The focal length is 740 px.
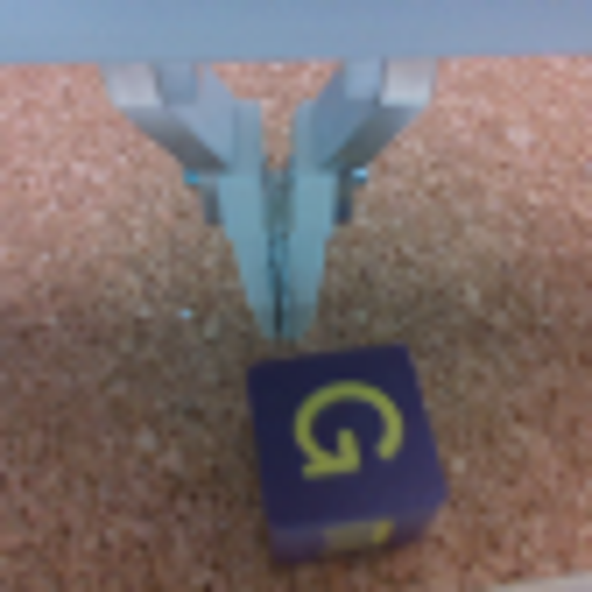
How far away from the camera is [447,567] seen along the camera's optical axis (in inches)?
6.56

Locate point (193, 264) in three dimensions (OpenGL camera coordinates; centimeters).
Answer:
(-3.0, 0.9, -20.6)

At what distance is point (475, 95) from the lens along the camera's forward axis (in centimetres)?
24.0

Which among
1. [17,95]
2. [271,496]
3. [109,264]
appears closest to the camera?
[271,496]

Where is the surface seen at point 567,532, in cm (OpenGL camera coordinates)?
(6.0, -5.4, -17.1)

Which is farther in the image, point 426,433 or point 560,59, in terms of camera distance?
point 560,59

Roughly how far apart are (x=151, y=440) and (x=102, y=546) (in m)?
0.026

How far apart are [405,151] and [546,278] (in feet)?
0.189

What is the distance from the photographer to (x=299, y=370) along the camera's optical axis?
15.2cm

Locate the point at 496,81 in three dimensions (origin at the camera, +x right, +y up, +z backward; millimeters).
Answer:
(63, 71, -243)

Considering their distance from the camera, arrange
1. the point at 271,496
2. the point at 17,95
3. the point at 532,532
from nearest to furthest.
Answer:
1. the point at 271,496
2. the point at 532,532
3. the point at 17,95

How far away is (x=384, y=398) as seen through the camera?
14.9 centimetres

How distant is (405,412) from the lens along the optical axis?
0.148m

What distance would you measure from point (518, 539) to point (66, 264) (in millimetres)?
135

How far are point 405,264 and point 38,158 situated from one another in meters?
0.113

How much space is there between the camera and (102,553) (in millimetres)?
167

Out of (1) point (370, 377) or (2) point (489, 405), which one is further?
(2) point (489, 405)

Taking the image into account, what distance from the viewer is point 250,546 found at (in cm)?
16.8

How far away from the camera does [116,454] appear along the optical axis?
0.584 feet

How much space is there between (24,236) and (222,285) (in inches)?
2.28

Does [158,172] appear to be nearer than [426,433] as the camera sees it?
No

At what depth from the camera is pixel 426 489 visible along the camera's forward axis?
5.56 inches

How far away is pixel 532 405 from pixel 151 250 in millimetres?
110
